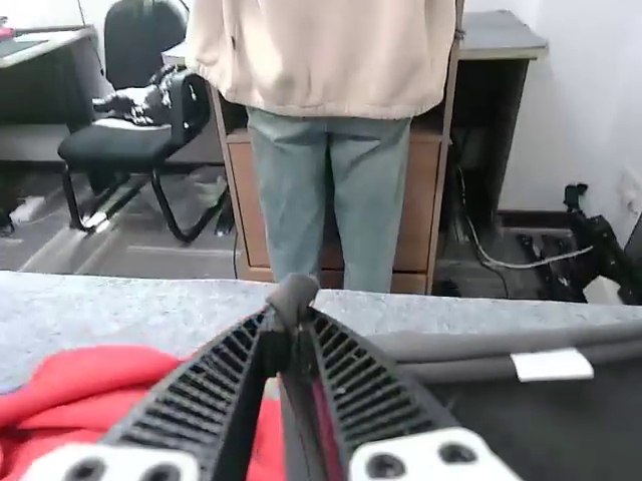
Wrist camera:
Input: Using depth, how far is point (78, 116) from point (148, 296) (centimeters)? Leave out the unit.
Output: 177.7
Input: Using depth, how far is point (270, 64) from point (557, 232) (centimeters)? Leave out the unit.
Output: 143.8
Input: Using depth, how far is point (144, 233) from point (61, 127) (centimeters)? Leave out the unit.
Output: 65.9
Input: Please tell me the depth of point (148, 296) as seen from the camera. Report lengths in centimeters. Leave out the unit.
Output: 45.4
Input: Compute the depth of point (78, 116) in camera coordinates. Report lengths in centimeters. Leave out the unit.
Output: 193.0
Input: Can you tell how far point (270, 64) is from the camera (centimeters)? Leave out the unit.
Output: 77.9
